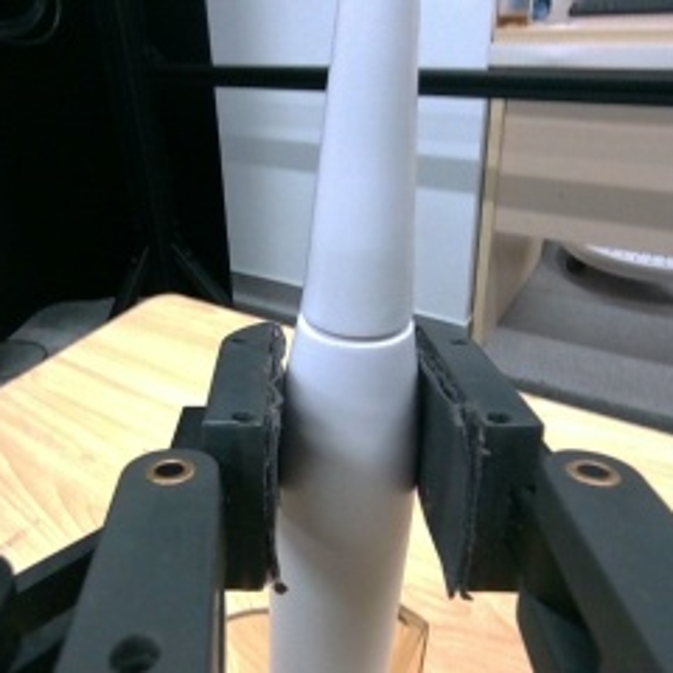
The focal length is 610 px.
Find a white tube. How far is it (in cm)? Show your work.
Location: (346, 452)
Endpoints: (299, 333), (414, 340)
Size in the image = sqrt((414 - 299)^2 + (340 - 333)^2) = 115 px
Real size: about 1.7 cm
Distance = focal length * real size / size in the image = 610 * 1.7 / 115 = 9.0 cm
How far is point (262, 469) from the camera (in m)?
0.08
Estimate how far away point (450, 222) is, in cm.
135.0
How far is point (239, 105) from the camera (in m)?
1.52
